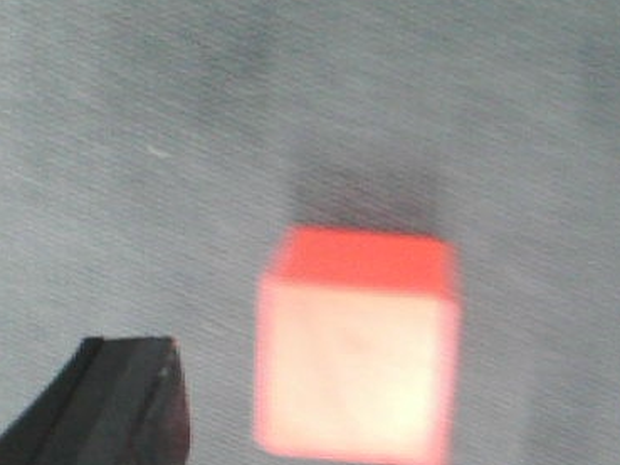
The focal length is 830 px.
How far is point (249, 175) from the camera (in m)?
0.177
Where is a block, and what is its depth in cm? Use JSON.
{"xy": [358, 350], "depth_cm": 14.6}
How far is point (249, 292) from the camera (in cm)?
18.4
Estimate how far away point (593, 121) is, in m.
0.174
